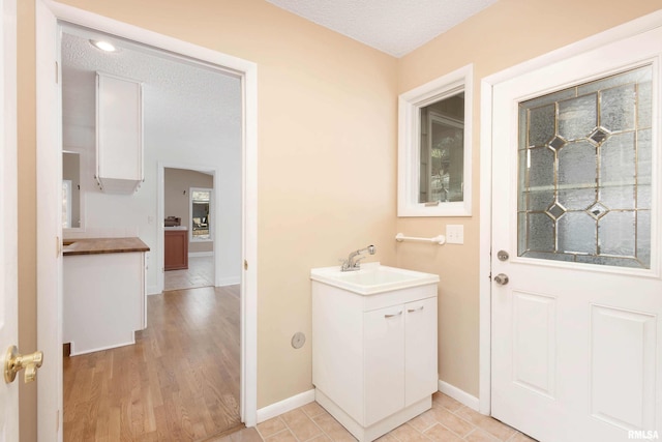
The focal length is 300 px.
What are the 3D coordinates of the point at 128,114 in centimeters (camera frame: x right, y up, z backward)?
(-206, 109, -306)

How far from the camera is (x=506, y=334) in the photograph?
71.3 inches

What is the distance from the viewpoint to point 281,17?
1944mm

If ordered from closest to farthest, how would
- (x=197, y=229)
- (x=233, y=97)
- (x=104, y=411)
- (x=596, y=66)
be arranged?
(x=596, y=66)
(x=104, y=411)
(x=233, y=97)
(x=197, y=229)

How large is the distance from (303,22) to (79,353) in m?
3.48

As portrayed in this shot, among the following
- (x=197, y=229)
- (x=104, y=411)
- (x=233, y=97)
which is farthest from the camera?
(x=197, y=229)

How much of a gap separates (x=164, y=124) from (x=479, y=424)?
4.91m

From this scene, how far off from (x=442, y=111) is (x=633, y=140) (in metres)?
1.21

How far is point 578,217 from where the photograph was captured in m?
1.56

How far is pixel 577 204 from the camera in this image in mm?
1562

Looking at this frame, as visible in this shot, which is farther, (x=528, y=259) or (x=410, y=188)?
(x=410, y=188)

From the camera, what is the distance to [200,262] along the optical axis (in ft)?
28.7

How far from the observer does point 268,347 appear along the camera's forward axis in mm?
1889

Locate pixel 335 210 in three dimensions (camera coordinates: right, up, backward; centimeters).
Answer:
(3, 8, -219)

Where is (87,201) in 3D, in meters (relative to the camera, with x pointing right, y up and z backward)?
(-3.50, 0.28, -4.31)

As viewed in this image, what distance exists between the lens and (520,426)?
1.73 meters

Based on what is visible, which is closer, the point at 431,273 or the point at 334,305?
the point at 334,305

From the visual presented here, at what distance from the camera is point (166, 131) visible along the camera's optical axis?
4664mm

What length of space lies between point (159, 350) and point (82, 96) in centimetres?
294

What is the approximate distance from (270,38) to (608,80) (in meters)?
1.85

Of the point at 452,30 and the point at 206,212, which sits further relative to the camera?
the point at 206,212

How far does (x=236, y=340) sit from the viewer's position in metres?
3.14

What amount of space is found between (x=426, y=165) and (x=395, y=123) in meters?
0.43
